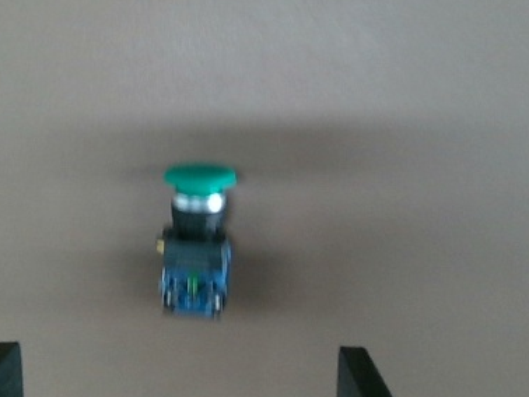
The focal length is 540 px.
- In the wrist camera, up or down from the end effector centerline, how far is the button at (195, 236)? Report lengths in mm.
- up: 6 millimeters
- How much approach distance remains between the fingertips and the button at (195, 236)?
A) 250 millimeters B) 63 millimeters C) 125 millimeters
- C
